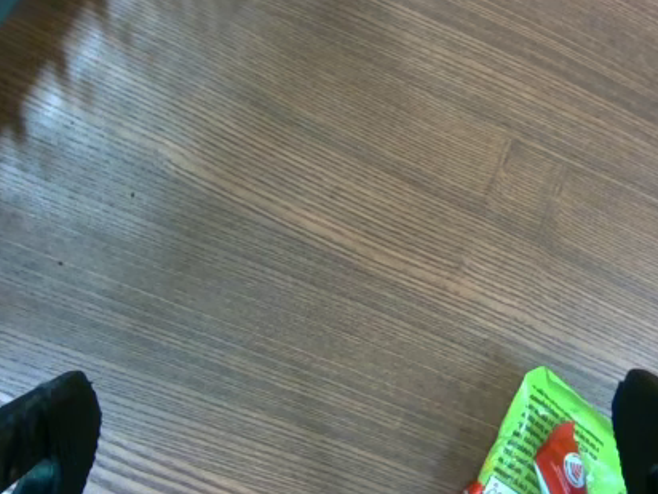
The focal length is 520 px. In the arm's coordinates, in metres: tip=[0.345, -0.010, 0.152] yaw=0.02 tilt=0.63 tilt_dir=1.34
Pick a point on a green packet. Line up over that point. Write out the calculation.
Green packet: pixel (547, 405)
Going straight down, the gripper lands at: (297, 334)
Error right in the image ≈ 0.124 m
Error up in the image ≈ -0.034 m
Image right, in the arm's axes = (cos(yaw), sin(yaw)) = (cos(0.02), sin(0.02)) = (1.000, 0.020)
Image up, in the arm's axes = (-sin(yaw), cos(yaw)) = (-0.020, 1.000)
Move = error right × image right + error up × image up = 0.124 × (1.000, 0.020) + (-0.034) × (-0.020, 1.000) = (0.125, -0.032) m
Target = tip + move = (0.345, -0.010) + (0.125, -0.032) = (0.470, -0.042) m
Distance to move = √(0.125² + (-0.032)²) = 0.129 m
Lined up before the move (within 0.02 m)? 0.129 ≥ 0.02, so no
